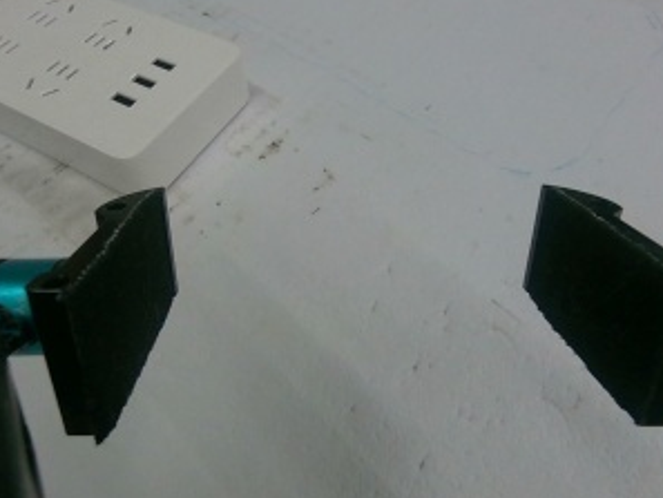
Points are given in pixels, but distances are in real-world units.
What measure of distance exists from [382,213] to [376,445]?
0.320 feet

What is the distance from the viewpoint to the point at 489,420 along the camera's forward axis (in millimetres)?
170

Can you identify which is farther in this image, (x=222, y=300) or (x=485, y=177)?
(x=485, y=177)

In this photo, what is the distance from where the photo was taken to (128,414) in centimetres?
16.9

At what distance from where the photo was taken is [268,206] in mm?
219

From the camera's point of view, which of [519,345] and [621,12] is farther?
[621,12]

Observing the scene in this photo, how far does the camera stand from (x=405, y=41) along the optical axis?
0.930 feet

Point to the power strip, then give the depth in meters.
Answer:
[52, 65], 0.226 meters

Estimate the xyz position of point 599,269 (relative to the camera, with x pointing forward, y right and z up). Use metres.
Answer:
(0.090, 0.049, -0.004)

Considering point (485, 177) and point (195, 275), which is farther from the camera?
point (485, 177)

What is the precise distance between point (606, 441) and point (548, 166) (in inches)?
4.85

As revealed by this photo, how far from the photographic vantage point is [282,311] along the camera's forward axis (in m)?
0.191

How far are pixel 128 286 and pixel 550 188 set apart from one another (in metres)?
0.087

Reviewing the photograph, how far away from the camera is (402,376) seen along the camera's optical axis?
17.8 centimetres

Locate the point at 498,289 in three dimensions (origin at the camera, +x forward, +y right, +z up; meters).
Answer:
(0.198, 0.067, -0.016)

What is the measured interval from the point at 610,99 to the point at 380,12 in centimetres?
14.1

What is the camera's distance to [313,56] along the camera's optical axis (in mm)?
276

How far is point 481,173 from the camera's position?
230 millimetres
